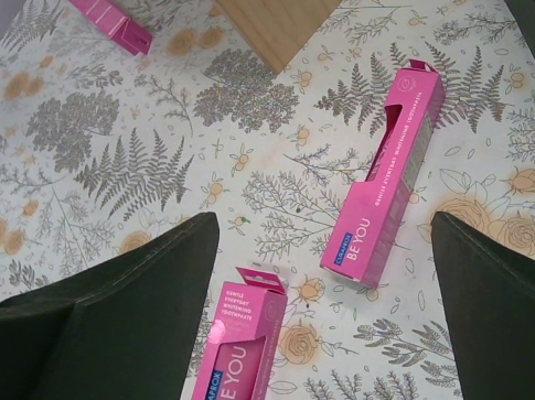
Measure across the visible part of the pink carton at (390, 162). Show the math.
Physical size ≈ 16.7 cm
Edge pixels: (347, 277), (427, 64)
Apparent size = √((427 − 347)² + (277 − 64)²) = 228 px
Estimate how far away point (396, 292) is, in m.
0.301
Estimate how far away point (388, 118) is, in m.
0.322
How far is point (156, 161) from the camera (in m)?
0.434
